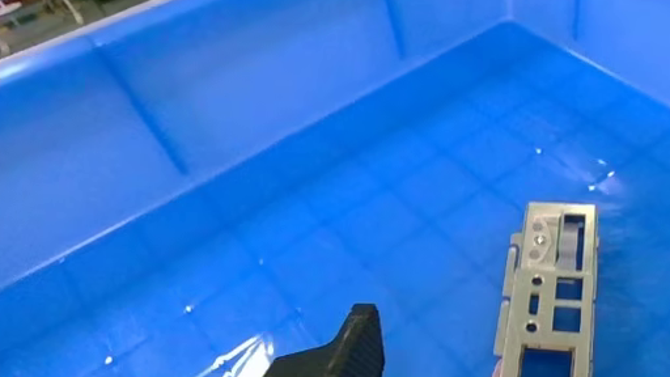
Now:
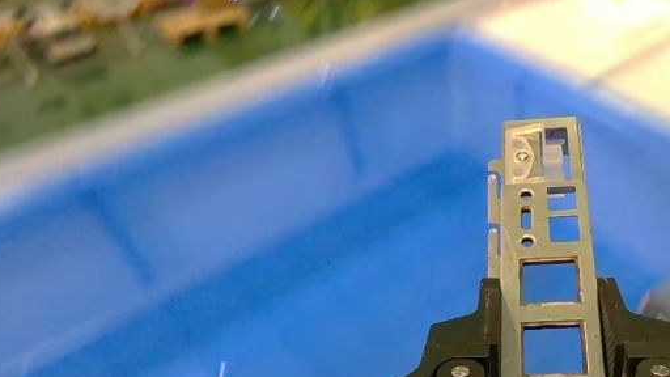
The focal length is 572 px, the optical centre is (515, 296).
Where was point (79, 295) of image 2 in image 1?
[106, 183]
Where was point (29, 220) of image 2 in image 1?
[44, 93]
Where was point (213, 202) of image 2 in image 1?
[242, 82]
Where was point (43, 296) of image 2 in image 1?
[70, 182]
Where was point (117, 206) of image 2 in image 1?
[137, 81]
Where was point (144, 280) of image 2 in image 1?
[174, 170]
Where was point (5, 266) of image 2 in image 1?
[26, 145]
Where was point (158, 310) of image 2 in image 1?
[191, 203]
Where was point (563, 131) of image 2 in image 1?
moved
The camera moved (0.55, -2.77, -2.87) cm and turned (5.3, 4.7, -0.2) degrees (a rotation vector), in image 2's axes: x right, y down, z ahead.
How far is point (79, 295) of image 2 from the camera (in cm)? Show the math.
Match in image 1: (106, 183)
Lens distortion: small
With the camera's turn undone = (106, 183) rotated by (-5.3, -4.7, 0.2) degrees = (38, 230)
Parallax in y = 230 - 295 = -65 px
Pixels from centre = 230 - 296 = -66 px
Depth = (focal length * move down - pixels from centre * move ahead) / parallax = (572 * (-2.77) - (-66) * (-2.87)) / (-65) = (-1584.44 - 189.42) / (-65) = -1773.86 / (-65) = 27.3 cm
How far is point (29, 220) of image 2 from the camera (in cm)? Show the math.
Match in image 1: (44, 93)
Lens distortion: too large to triangulate
Estimated depth ≈ 23.9 cm
